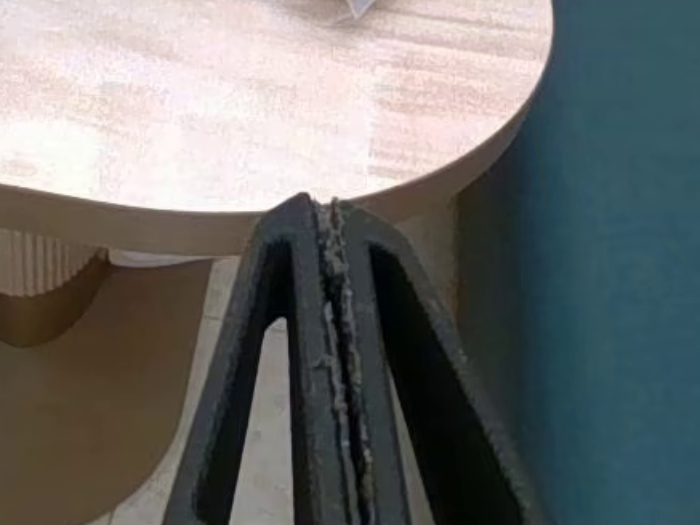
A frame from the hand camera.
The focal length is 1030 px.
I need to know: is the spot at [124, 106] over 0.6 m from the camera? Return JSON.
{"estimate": false}

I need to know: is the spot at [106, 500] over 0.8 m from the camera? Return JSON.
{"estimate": true}

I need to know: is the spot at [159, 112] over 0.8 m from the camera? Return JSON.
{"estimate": false}

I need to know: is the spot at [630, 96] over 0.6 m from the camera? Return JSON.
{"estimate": true}

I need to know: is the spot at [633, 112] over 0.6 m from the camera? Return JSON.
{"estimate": true}

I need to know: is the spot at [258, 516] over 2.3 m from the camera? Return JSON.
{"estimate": false}

